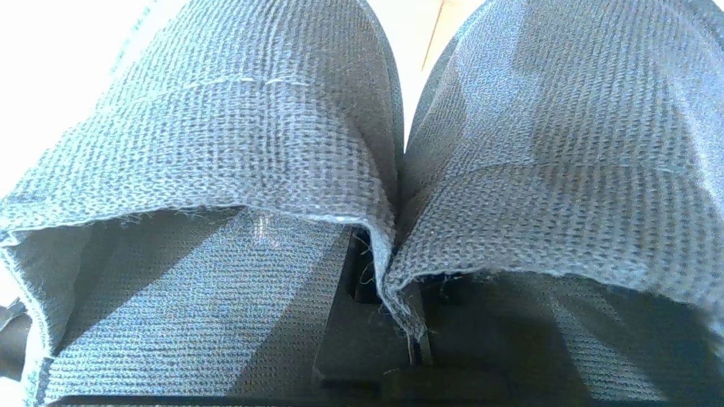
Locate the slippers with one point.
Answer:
(255, 147)

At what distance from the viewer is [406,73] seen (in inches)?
15.01
